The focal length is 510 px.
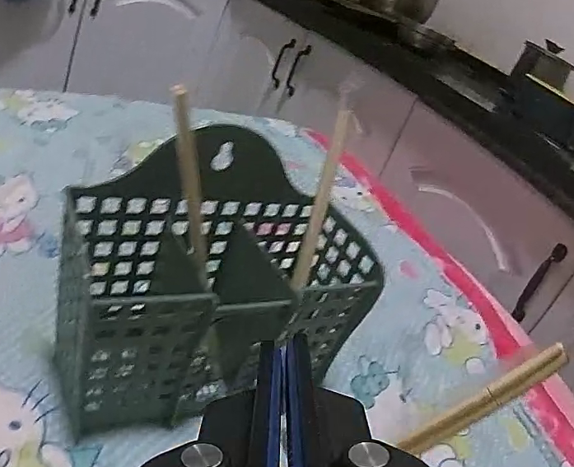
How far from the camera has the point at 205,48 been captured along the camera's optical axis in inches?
56.42

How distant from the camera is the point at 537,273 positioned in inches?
24.21

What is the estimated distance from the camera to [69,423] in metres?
0.26

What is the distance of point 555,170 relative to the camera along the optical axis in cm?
59.2

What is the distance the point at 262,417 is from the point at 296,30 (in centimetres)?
114.1

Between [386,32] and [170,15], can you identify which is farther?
[170,15]

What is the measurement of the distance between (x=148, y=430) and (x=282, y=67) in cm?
100.5

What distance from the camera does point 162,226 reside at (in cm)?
28.6

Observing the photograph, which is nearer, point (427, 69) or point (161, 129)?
point (161, 129)

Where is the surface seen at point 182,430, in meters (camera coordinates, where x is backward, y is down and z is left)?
(-0.286, 0.119, 0.063)

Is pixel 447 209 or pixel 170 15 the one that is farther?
pixel 170 15

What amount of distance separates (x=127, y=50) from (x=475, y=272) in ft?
3.68

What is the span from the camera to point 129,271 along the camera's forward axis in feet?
0.97

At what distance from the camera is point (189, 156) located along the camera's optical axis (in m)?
0.21

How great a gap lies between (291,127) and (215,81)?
713 mm

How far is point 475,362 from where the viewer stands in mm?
454

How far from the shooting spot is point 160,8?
1299mm

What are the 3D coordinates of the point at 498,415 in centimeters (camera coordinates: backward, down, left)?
(-40.0, 16.0, -18.8)

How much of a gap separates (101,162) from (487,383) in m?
0.44

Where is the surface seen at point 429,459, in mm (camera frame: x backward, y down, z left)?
(-330, 163, -103)

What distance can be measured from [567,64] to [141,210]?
1.10 meters

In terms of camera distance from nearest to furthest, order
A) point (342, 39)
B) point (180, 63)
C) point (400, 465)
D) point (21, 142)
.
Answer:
point (400, 465), point (21, 142), point (342, 39), point (180, 63)

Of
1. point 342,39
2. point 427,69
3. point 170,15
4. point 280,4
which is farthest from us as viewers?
point 170,15
